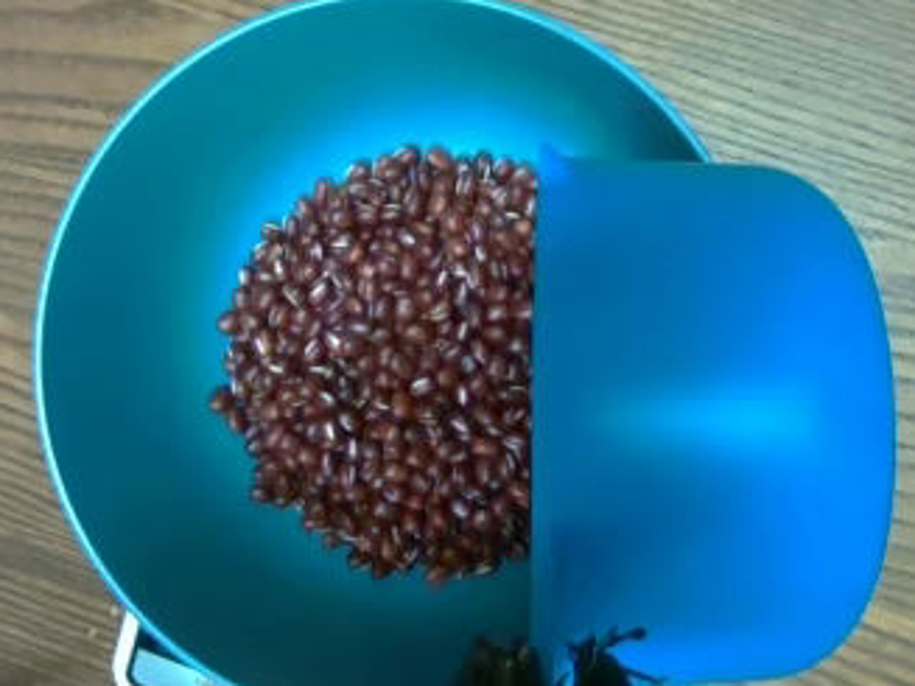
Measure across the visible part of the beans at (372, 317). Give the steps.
Real span ≈ 11.5 cm
Edge pixels: (368, 568), (376, 159)
Apparent span = √((376 − 368)² + (568 − 159)²) = 409 px
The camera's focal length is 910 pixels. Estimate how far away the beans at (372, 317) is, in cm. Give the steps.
Distance = focal length × real span / apparent span = 910 × 11.5 / 409 = 25.6 cm
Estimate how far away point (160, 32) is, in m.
0.31
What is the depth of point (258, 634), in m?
0.23
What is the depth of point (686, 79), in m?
0.30
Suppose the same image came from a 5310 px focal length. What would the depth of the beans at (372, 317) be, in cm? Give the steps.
Distance = focal length × real span / apparent span = 5310 × 11.5 / 409 = 149.3 cm
